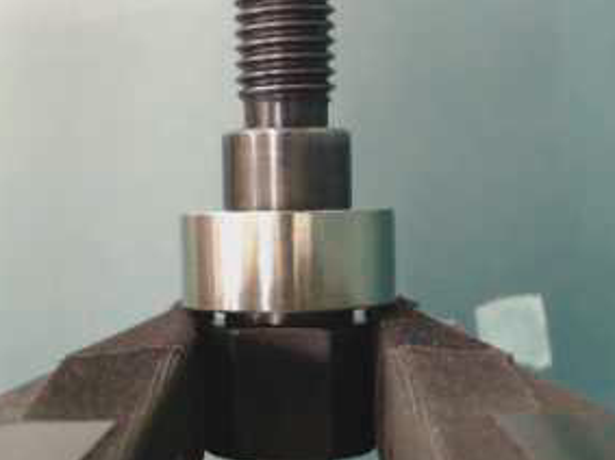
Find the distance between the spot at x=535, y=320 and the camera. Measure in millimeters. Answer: Roughly 231 mm.
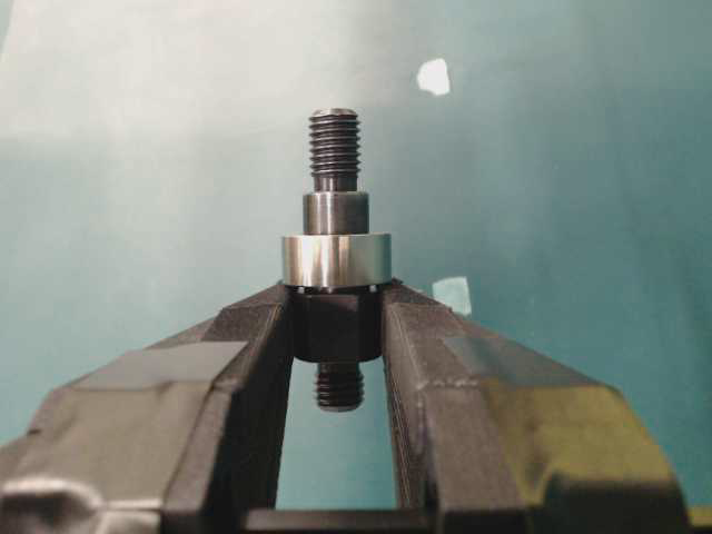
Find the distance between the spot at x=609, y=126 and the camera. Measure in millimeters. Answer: Roughly 245 mm.
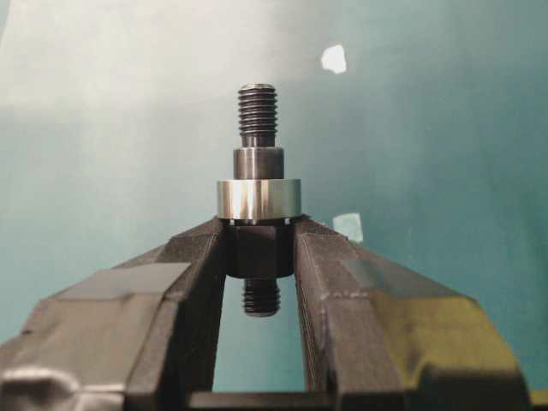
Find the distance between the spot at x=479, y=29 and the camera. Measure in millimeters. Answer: Roughly 256 mm.
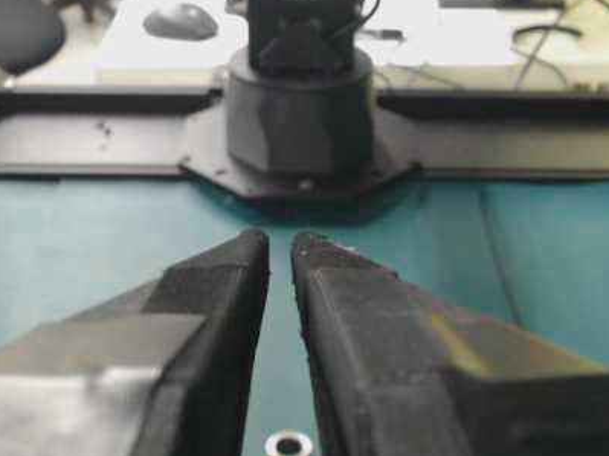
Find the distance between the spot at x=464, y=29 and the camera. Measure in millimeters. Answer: Roughly 1128 mm.
